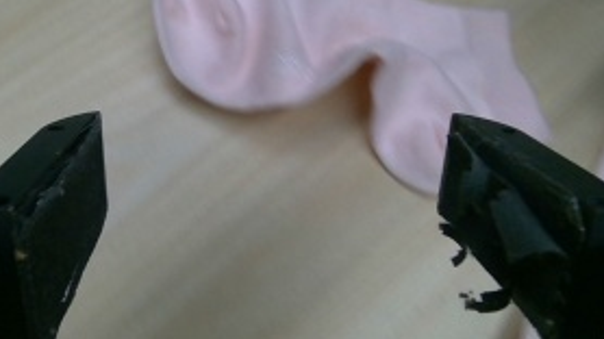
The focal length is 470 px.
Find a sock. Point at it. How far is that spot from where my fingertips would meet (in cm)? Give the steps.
Where the fingertips would meet: at (275, 148), depth ≈ 11.4 cm
Sock: at (268, 33), depth ≈ 21.2 cm
Ahead = object depth − fingertip depth = 21.2 − 11.4 = 9.8 cm
Right of the fingertips ≈ 0.5 cm
Down from the fingertips ≈ -4.5 cm
Total distance = √(ahead² + right² + down²) = √(9.8² + 0.5² + (-4.5)²) = 10.8 cm
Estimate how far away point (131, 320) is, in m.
0.159
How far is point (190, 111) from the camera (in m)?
0.193
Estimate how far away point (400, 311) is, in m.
0.167
